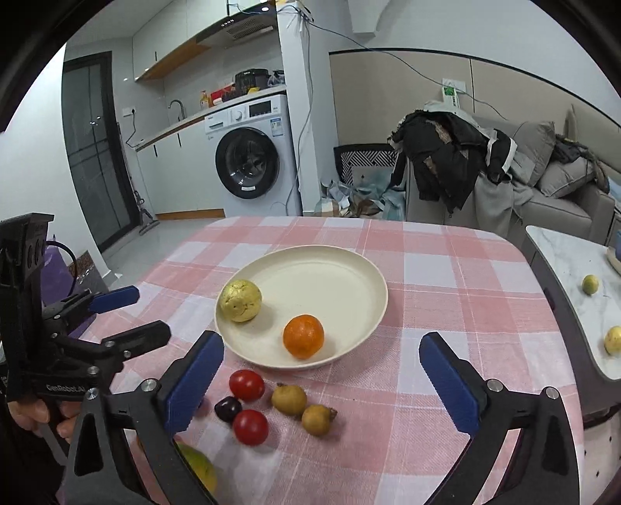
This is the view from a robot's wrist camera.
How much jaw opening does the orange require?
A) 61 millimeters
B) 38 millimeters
B
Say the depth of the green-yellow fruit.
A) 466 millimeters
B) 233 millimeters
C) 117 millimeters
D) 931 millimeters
B
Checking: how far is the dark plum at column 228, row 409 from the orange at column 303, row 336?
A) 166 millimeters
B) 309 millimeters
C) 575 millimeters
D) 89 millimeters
D
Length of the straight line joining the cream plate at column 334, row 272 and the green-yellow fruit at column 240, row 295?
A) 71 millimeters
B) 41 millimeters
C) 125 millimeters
C
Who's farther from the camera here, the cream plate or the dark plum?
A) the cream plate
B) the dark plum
A
